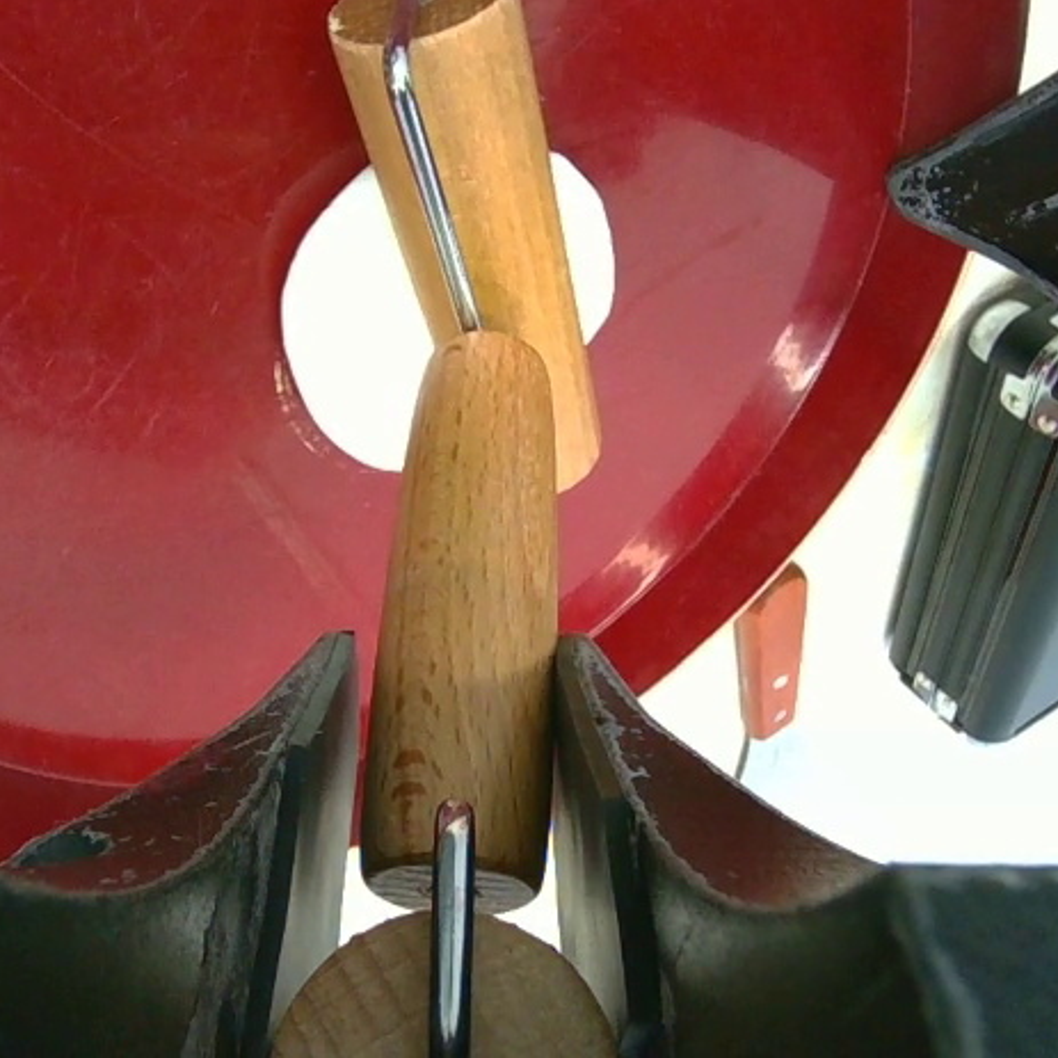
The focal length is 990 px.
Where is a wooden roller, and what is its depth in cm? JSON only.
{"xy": [458, 716], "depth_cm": 10.7}
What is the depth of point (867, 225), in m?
0.275
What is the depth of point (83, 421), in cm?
19.7
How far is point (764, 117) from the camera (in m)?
0.235
